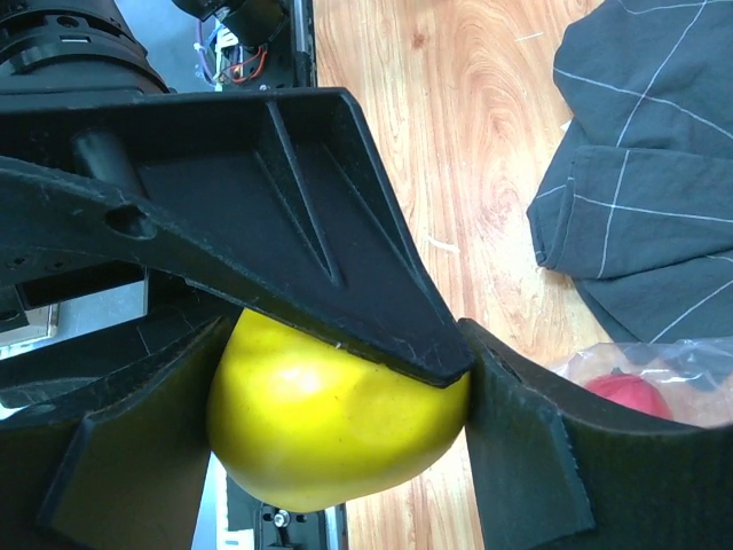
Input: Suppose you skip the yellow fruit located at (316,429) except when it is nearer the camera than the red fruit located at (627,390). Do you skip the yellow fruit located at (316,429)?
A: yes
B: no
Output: B
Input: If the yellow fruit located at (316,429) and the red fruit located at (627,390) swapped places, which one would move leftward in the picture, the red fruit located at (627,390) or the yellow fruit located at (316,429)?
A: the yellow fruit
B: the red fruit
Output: B
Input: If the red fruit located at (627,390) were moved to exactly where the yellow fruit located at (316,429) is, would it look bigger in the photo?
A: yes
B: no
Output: A
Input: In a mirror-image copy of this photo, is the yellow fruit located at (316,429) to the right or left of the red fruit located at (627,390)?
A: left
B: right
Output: B
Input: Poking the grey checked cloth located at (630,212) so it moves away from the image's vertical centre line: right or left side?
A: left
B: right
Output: A
